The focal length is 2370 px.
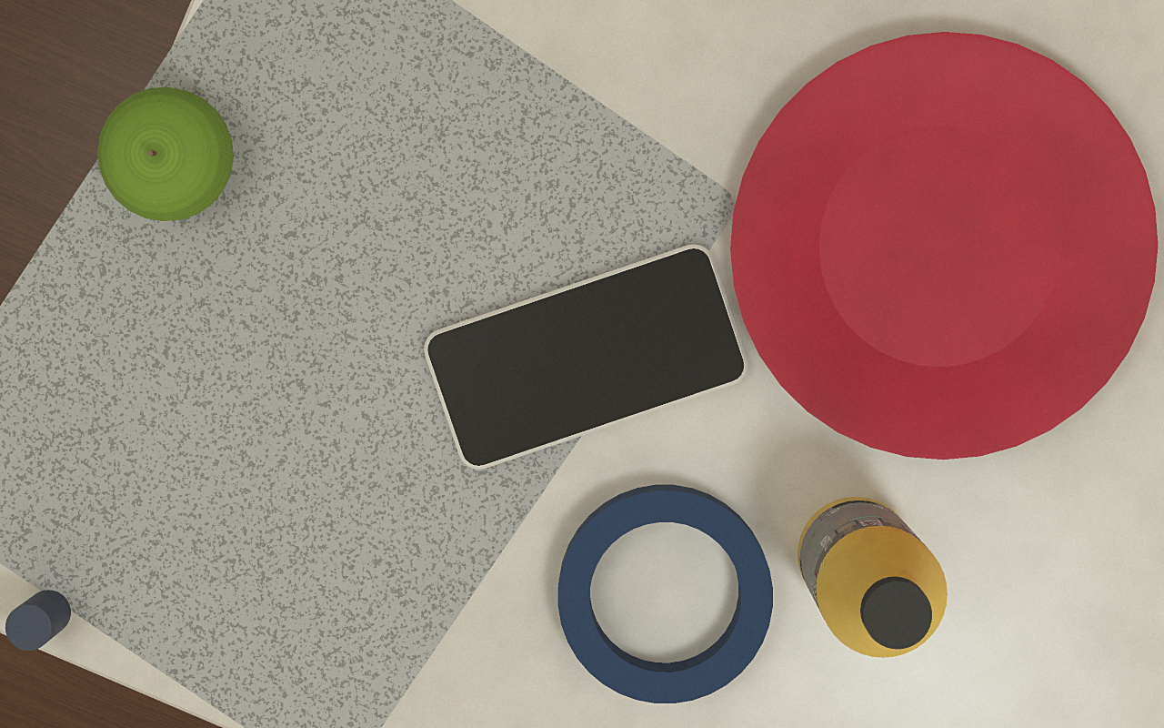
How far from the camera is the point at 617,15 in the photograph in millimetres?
1191

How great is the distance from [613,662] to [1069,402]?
0.862 ft

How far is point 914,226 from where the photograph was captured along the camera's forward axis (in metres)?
1.19

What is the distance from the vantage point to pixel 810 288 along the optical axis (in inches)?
46.95

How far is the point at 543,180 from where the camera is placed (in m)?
1.20

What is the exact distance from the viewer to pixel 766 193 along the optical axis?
1.18m

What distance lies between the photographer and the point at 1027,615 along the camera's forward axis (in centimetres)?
121.2

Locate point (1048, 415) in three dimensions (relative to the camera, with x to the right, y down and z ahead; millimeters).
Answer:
(233, 26, 1186)

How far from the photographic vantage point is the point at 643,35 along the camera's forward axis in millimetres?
1191

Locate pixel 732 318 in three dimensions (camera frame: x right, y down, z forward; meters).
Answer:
(0.076, -0.023, 1.194)

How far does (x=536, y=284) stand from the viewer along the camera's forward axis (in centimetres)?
120.1

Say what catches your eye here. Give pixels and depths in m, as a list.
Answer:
- cylinder (37, 620): 1.172 m
- phone (586, 357): 1.195 m

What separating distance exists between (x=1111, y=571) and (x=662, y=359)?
0.25 metres

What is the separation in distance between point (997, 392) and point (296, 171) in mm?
370

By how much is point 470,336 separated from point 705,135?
156 mm
